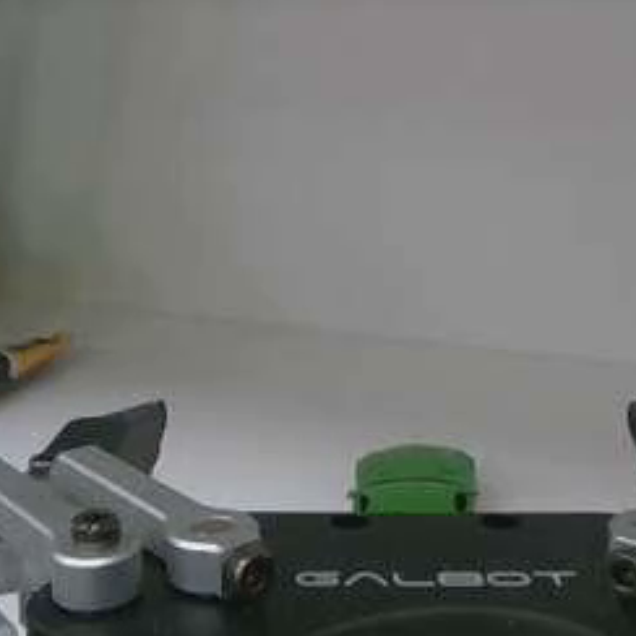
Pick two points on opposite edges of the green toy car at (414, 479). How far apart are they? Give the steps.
Real span ≈ 3.5 cm
Edge pixels: (353, 479), (475, 479)
Span in pixels = 475 - 353 = 122 px
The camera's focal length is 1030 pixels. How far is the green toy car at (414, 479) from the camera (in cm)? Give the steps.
Depth = focal length * real span / span in pixels = 1030 * 3.5 / 122 = 29.5 cm
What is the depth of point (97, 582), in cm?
11.6
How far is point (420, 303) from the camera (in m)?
0.443
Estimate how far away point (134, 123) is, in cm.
48.1
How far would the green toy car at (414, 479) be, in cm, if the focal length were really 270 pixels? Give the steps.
Depth = focal length * real span / span in pixels = 270 * 3.5 / 122 = 7.7 cm
